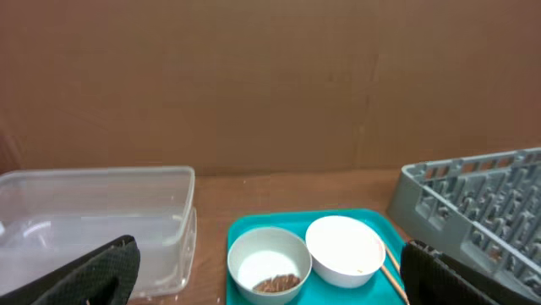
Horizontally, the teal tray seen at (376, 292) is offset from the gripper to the right.
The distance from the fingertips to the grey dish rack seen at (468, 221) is 17.1 inches.
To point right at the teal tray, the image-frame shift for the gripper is down.
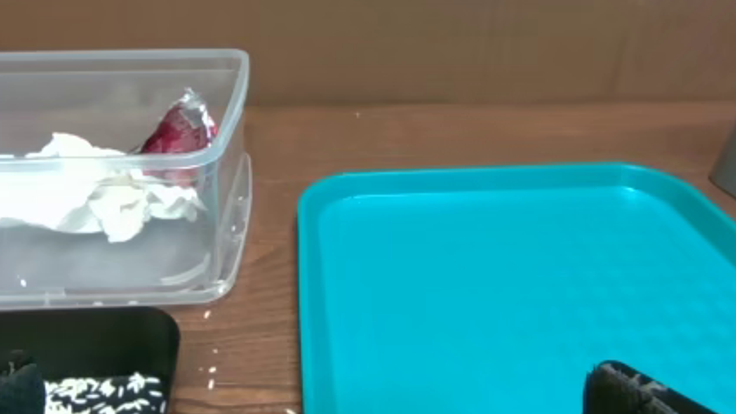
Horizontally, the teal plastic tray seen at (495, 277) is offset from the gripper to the right.
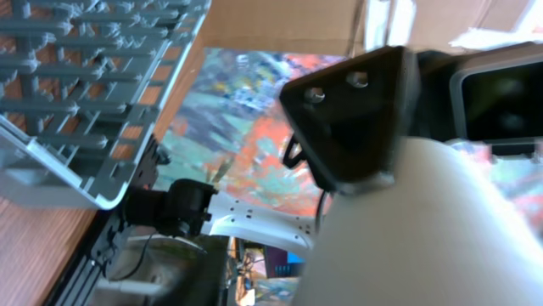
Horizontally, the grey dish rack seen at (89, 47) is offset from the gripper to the left.
